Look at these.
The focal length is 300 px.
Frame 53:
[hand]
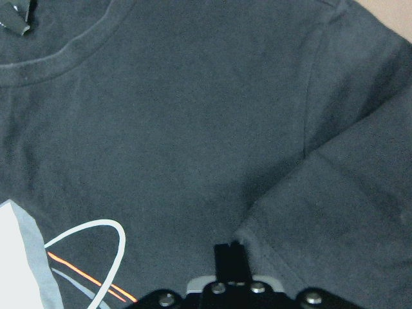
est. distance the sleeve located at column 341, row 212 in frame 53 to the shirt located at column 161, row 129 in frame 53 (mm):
123
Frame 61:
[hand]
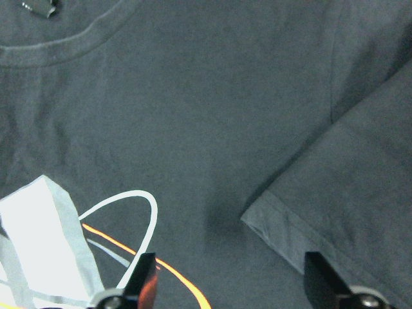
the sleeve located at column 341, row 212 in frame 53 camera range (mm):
176
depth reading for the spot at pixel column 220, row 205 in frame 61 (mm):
192
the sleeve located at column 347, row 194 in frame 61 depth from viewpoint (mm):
178
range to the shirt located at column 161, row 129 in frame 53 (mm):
196
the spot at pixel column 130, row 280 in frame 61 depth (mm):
116
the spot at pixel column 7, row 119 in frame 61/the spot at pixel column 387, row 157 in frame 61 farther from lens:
spot at pixel column 7, row 119 in frame 61
